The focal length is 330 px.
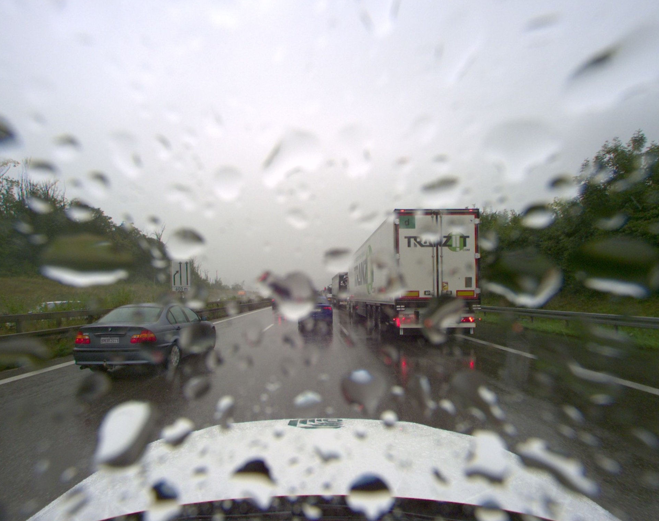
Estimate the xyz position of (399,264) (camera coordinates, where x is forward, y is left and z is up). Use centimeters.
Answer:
(1023, -206, -16)

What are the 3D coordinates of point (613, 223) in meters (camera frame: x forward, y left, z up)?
(15.12, -12.00, 1.47)

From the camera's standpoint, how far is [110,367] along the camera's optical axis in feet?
17.6

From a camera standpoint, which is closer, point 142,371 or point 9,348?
point 142,371

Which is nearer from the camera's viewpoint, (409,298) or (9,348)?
(9,348)

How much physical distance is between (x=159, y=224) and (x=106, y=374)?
53.5ft

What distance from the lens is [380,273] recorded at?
1031 cm

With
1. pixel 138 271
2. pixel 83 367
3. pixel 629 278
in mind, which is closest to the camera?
pixel 83 367

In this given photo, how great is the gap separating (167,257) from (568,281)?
22537 mm

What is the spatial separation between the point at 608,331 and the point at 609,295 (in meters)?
6.60

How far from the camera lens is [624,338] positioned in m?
9.98

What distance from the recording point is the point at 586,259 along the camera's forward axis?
17.0 metres

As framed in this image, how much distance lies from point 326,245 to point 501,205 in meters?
26.8

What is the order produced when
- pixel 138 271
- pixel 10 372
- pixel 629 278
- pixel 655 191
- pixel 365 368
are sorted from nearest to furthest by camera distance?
pixel 10 372
pixel 365 368
pixel 655 191
pixel 629 278
pixel 138 271

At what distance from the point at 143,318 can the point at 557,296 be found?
69.9ft

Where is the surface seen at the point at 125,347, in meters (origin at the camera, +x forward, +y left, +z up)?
(5.49, 3.57, -1.50)

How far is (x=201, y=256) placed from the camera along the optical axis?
2067 cm

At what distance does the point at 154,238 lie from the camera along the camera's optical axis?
64.5 feet

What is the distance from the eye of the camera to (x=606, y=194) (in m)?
16.7

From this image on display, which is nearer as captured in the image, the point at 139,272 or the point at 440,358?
the point at 440,358

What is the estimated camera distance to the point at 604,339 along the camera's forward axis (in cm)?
1038

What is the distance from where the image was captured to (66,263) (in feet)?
222

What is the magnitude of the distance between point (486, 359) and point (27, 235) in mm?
86746
